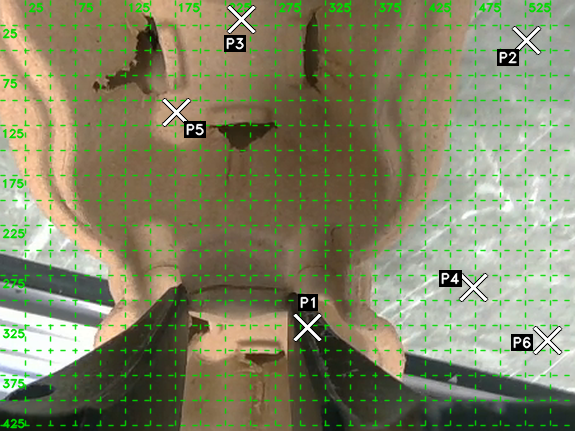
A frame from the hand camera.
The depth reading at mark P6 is 310 mm.
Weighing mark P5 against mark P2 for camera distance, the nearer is mark P5.
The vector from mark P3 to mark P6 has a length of 276 mm.
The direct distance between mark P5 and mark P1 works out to 79 mm.
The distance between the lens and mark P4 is 285 mm.
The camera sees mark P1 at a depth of 117 mm.
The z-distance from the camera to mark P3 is 142 mm.
